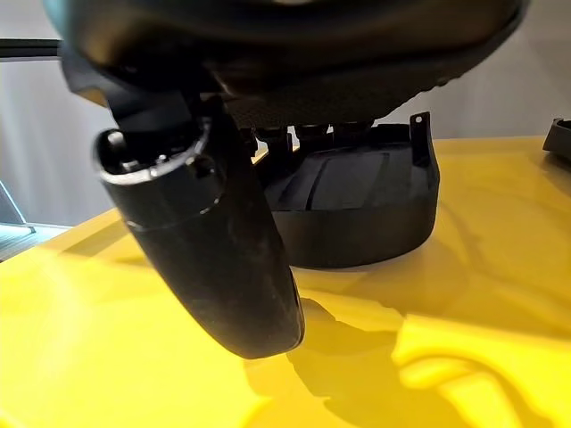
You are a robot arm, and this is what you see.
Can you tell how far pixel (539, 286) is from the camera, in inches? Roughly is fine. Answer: 5
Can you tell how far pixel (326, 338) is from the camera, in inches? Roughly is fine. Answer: 5
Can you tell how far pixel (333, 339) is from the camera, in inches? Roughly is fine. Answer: 5
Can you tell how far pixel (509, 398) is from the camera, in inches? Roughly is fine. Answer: 4
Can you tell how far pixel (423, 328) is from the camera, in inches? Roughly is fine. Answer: 5
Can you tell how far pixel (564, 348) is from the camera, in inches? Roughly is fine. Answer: 4
